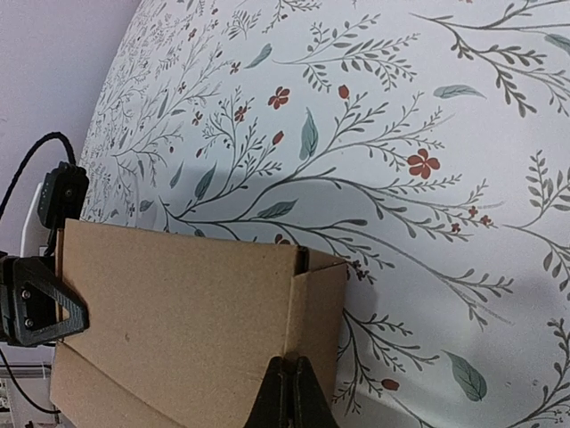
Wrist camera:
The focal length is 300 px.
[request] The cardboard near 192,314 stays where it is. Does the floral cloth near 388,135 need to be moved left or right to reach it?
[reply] left
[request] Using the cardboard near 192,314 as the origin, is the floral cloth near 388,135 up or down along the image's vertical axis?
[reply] up
